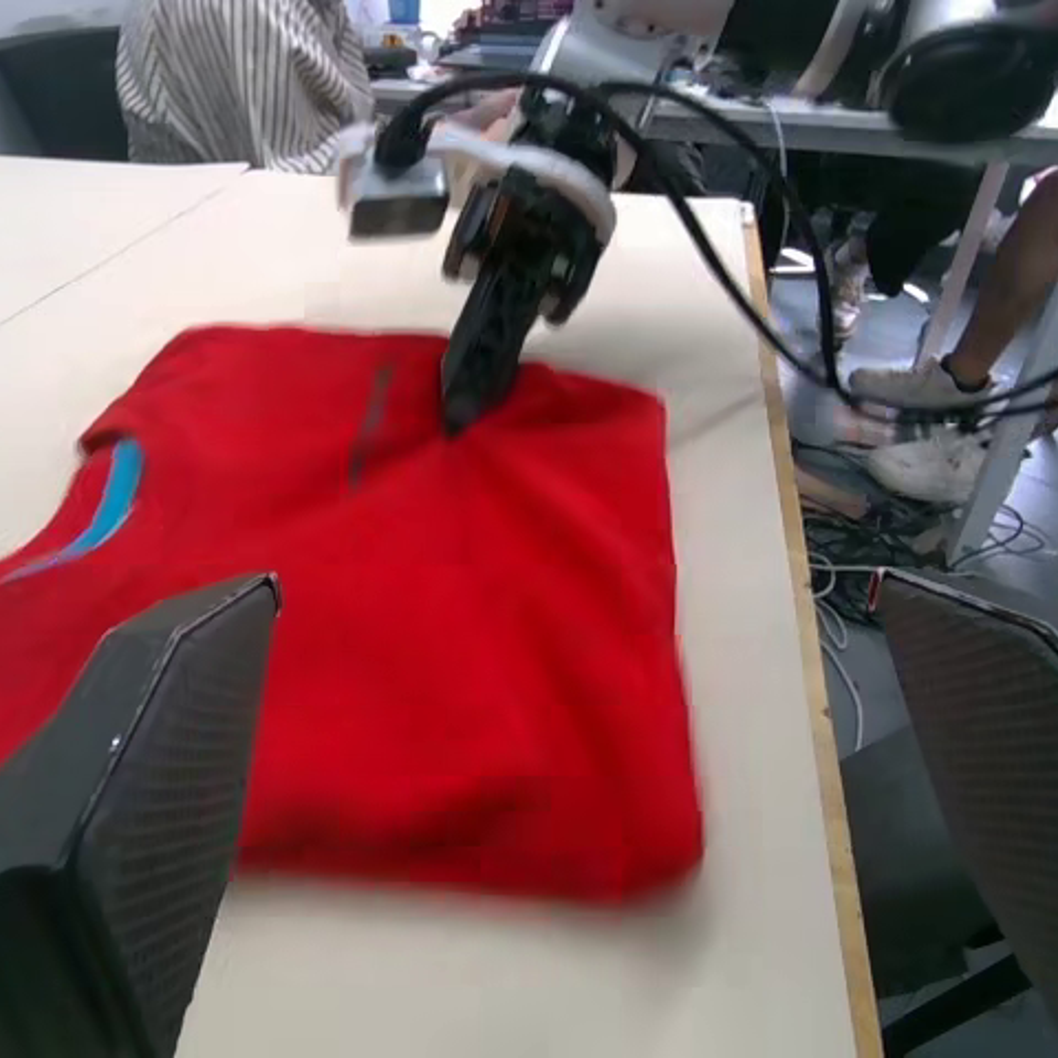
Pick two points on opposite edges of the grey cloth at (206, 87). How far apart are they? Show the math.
True size ~ 28.1 cm
Endpoints: (117, 87), (369, 87)
Apparent size = 369 - 117 = 252 px
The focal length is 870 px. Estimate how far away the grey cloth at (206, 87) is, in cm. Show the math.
Distance from the camera = focal length * true size / apparent size = 870 * 28.1 / 252 = 97.0 cm
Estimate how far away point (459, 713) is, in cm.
21.8
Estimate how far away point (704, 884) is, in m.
0.192
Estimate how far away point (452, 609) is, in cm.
25.3
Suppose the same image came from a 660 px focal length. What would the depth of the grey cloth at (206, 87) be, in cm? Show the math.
Distance from the camera = focal length * true size / apparent size = 660 * 28.1 / 252 = 73.6 cm
